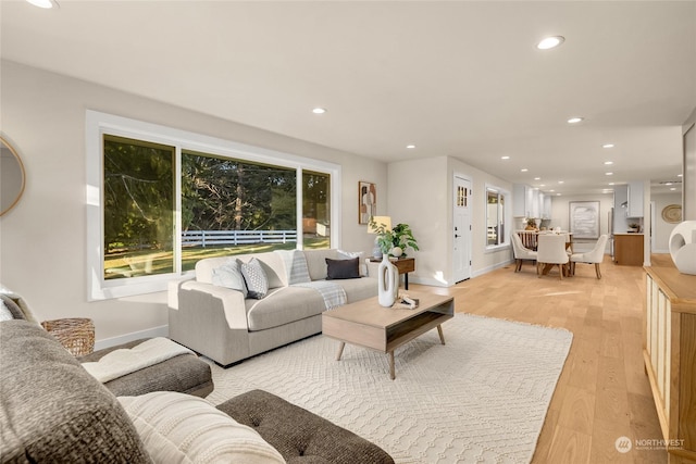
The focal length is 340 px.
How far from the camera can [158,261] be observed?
3.57 metres

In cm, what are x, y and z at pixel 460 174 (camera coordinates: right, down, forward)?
(215, -110, 647)

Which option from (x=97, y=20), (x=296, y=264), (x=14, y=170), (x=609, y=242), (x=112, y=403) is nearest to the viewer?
(x=112, y=403)

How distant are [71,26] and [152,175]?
1592 millimetres

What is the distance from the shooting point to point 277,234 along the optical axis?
15.8 ft

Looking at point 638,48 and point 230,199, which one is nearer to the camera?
point 638,48

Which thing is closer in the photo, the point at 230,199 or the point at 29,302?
the point at 29,302

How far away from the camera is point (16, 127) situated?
259 centimetres

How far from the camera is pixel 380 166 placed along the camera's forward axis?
657 cm

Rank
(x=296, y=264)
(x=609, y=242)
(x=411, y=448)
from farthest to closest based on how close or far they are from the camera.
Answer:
(x=609, y=242)
(x=296, y=264)
(x=411, y=448)

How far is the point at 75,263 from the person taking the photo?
2.89 meters

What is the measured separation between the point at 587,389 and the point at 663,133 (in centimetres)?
411

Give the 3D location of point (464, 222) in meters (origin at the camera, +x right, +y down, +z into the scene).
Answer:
(2.32, -0.19, 6.72)

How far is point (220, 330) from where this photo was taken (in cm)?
267

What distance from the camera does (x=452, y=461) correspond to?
65.3 inches

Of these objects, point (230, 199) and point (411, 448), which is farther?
point (230, 199)

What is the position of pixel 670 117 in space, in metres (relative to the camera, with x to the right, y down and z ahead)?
(3.68, -1.30, 3.87)

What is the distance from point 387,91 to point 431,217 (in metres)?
3.46

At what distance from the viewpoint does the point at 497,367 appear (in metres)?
2.68

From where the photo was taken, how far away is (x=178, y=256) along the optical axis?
3.71m

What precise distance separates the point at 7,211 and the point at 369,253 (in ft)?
15.7

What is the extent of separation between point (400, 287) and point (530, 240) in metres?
4.49

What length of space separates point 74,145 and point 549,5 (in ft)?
11.9
